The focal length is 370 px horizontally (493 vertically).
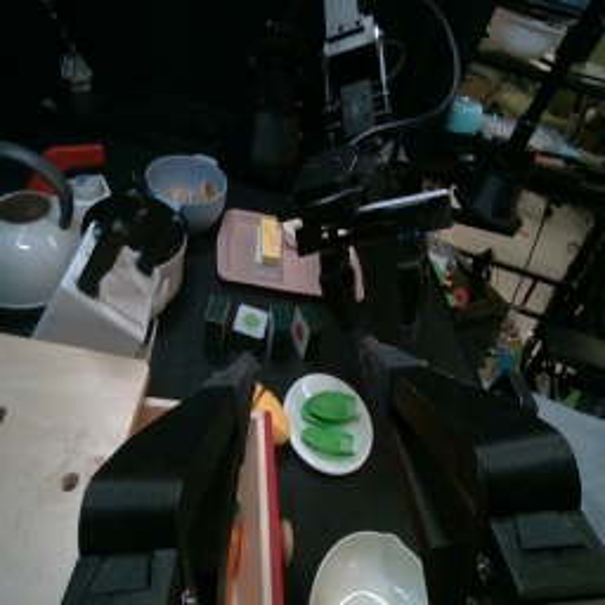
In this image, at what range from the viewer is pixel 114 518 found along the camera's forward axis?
0.07 metres

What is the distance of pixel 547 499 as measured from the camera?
0.235 feet

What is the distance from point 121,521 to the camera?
6.8 cm

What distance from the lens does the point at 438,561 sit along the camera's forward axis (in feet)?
0.33

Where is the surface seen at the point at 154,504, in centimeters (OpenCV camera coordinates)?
(-2.8, 2.8, 6.9)

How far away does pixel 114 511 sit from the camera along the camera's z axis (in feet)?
0.23

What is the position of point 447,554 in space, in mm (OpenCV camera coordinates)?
(39, 51, 99)

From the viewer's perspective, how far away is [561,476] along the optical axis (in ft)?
0.23

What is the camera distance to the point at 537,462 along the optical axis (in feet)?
0.24

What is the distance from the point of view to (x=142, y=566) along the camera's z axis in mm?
68
